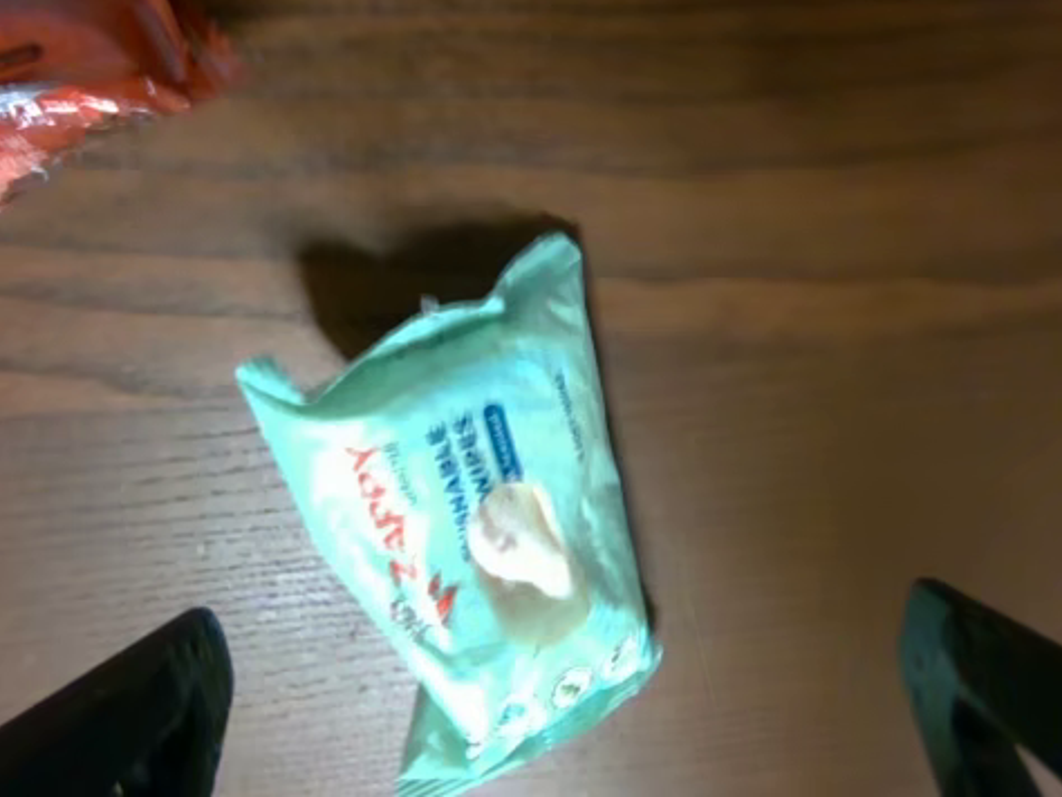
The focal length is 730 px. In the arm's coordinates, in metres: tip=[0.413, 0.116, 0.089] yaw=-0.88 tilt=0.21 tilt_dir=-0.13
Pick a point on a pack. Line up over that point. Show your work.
Pack: pixel (462, 540)
Spot straight below the gripper: (502, 485)
Gap right in the image ~ -0.009 m
Gap up in the image ~ -0.009 m
Image right, in the arm's axes = (cos(yaw), sin(yaw)) = (cos(-0.88), sin(-0.88)) = (0.637, -0.771)
Image up, in the arm's axes = (-sin(yaw), cos(yaw)) = (0.771, 0.637)
Move = gap right * image right + gap up * image up = -0.009 * (0.637, -0.771) + (-0.009) * (0.771, 0.637) = (-0.013, 0.001) m
Goal = tip + move = (0.413, 0.116) + (-0.013, 0.001) = (0.400, 0.117) m
Length of the move = sqrt((-0.013)**2 + 0.001**2) = 0.013 m
Already lined up (within 0.02 m)? 0.013 < 0.02, so yes
